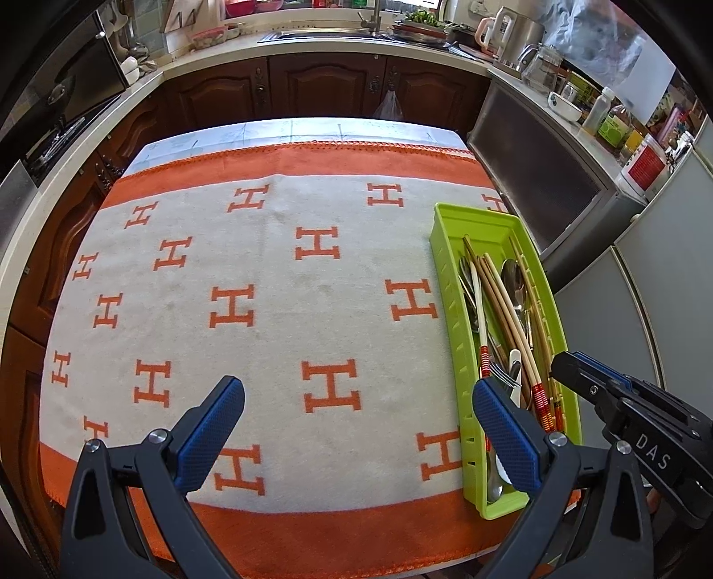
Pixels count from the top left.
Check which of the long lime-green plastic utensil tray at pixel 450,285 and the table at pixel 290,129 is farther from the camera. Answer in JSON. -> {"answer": "table"}
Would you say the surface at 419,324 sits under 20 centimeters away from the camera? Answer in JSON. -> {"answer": false}
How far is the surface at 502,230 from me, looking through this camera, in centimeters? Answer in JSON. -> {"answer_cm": 29.6}
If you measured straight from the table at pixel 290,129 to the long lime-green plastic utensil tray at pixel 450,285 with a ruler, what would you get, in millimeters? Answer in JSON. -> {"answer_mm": 387}
